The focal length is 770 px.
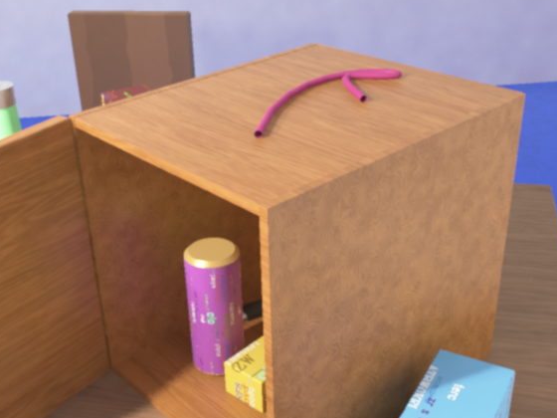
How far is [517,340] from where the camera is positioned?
2.730ft

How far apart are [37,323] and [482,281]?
41.8 centimetres

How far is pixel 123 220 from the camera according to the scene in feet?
2.427

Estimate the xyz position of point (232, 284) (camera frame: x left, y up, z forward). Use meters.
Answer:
(0.044, -0.071, 0.730)

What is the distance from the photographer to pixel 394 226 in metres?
0.611

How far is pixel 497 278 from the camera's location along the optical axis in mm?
766

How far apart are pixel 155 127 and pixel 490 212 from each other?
0.310m

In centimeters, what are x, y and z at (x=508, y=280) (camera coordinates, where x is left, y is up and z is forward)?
(-27.3, -8.5, 93.8)

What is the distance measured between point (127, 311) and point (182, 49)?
1.363 metres

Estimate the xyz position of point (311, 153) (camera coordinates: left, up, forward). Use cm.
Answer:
(-2.5, 4.1, 58.2)

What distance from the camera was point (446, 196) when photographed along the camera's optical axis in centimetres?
65.0

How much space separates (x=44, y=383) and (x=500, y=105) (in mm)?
481

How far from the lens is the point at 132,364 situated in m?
0.791

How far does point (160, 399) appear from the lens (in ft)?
2.438

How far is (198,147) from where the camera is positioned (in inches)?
23.56

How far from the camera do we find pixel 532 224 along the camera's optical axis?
3.476 feet
